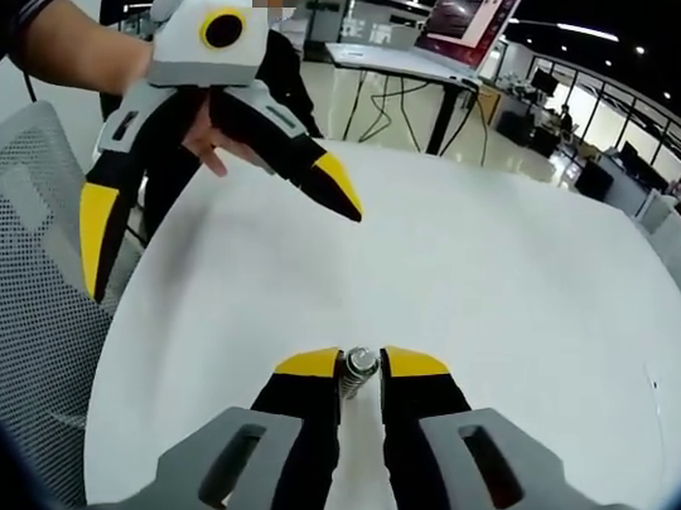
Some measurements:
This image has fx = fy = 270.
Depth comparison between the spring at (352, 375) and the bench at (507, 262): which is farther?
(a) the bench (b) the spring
a
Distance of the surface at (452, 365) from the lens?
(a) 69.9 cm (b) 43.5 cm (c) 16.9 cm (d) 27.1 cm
c
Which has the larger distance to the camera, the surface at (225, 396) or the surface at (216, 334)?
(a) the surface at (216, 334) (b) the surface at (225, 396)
a
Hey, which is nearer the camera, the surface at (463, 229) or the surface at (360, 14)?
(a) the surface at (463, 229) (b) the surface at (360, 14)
a
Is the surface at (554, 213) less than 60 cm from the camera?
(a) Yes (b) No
a
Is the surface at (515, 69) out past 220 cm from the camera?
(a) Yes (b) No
a
